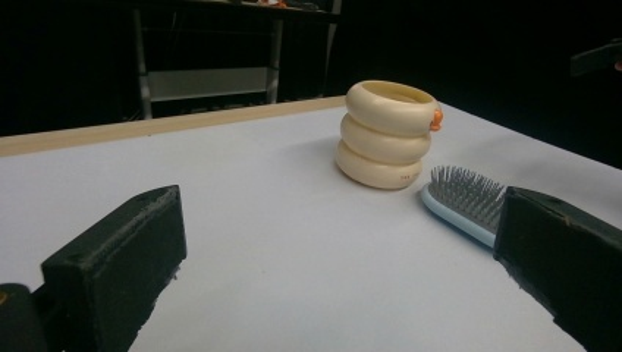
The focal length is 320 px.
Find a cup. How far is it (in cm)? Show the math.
Location: (388, 134)
Opposite edges: (341, 126), (430, 144)
Apparent size = sqrt((430 - 341)^2 + (144 - 126)^2) = 91 px
True size: about 9.8 cm
Depth = focal length * true size / apparent size = 320 * 9.8 / 91 = 34.5 cm
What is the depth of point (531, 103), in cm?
114.9
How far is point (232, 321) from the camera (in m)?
0.200
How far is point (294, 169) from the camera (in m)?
0.373
